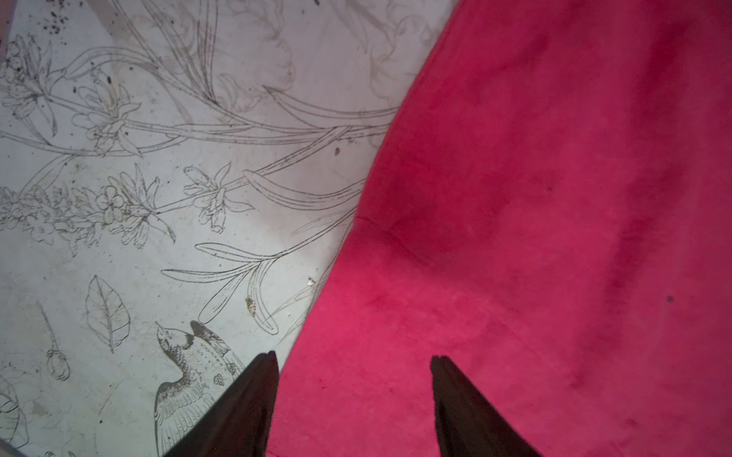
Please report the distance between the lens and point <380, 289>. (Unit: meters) About 0.143 m
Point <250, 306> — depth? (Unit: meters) About 0.156 m
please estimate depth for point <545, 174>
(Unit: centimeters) About 12.4 cm
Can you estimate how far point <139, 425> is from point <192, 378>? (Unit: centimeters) About 5.8 cm
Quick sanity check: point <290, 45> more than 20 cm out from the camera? No
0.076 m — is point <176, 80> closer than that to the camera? No
